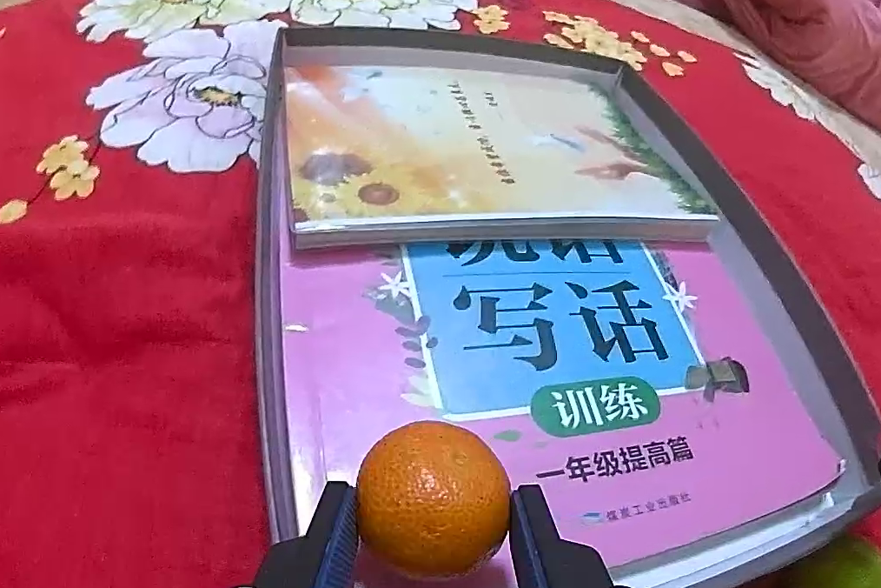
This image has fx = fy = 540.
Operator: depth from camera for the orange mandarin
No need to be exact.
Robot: 111 millimetres
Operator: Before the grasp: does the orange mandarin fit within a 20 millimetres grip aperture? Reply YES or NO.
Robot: NO
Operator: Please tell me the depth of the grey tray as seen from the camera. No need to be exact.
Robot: 212 millimetres
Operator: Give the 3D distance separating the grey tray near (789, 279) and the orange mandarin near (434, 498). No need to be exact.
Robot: 206 millimetres
